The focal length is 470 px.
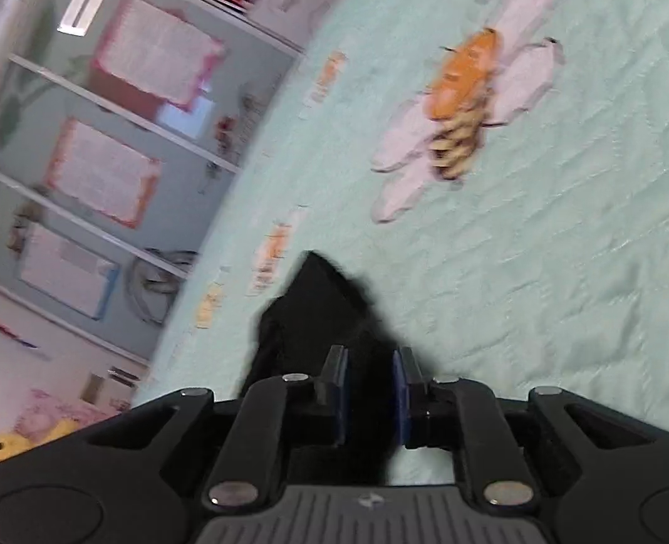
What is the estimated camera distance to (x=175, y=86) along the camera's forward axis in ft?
7.489

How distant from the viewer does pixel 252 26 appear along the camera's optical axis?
2215 millimetres

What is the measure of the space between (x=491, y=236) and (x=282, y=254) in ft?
1.153

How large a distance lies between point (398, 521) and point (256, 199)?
867 mm

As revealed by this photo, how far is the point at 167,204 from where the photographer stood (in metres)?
2.541

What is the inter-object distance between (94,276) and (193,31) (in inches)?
60.33

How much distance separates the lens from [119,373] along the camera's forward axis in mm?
2444

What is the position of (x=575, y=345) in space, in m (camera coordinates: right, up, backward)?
(0.071, -0.023, -0.125)

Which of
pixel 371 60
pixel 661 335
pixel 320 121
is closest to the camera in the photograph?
pixel 661 335

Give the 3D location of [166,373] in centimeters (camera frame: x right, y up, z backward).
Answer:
(-42.6, -25.8, -111.9)

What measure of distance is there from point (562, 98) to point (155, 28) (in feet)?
8.314

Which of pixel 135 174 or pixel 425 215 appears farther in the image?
pixel 135 174

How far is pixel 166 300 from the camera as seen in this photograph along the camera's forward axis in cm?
275.8

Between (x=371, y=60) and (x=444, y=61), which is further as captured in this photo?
(x=371, y=60)

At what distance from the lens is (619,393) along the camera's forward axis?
0.104 metres

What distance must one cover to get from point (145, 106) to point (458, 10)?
2.364m

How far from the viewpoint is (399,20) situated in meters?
0.501

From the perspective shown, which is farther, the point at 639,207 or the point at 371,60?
the point at 371,60

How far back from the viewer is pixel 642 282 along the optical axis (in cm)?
11.0

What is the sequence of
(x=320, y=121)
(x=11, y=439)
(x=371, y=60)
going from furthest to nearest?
(x=11, y=439) → (x=320, y=121) → (x=371, y=60)

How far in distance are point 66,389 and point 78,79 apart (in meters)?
1.706

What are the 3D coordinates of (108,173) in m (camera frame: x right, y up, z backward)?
(-1.296, 0.541, -2.411)

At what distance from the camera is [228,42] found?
2231 mm
